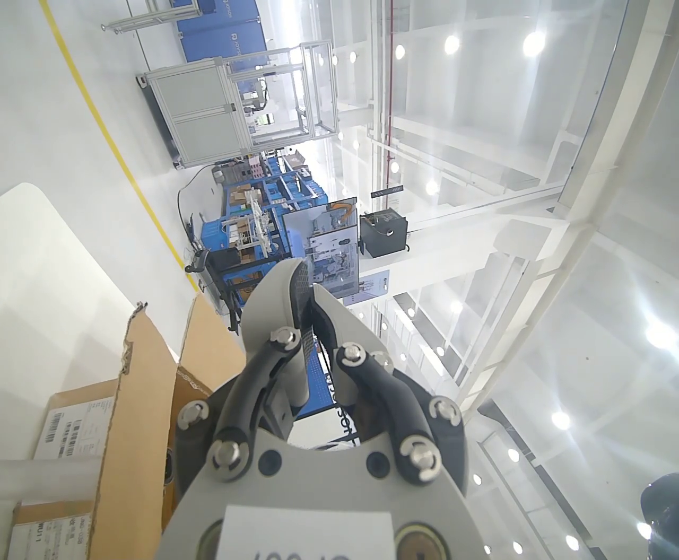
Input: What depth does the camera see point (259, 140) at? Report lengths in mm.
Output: Around 2848 mm
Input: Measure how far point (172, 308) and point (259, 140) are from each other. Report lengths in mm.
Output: Around 2104 mm
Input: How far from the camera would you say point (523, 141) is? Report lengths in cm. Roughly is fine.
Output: Around 304 cm
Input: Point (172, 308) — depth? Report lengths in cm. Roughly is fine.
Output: Around 187 cm
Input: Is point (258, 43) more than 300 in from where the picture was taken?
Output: No
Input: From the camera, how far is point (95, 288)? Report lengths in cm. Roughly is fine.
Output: Around 41 cm
